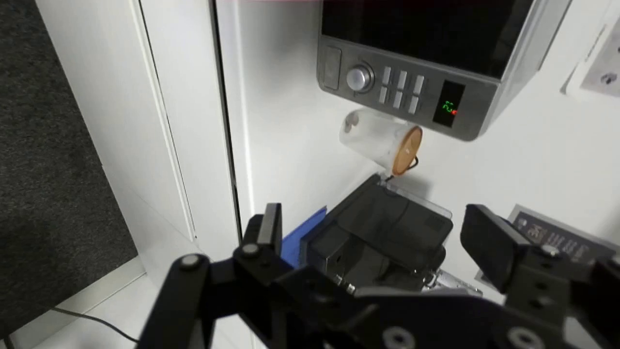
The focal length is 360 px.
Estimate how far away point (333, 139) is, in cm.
64.3
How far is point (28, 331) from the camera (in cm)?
142.2
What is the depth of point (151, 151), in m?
0.697
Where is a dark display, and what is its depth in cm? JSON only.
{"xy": [455, 33], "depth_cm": 36.9}
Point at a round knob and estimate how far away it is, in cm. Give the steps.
Location: (358, 75)
Opposite edges: (353, 67), (364, 89)
Size in pixels = √((364 − 353)² + (89 − 67)²) = 25 px
Actual size ≈ 3.4 cm
Distance = focal length × actual size / size in pixels = 360 × 3.4 / 25 = 49.0 cm
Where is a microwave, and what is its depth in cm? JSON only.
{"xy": [433, 61], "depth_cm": 39.7}
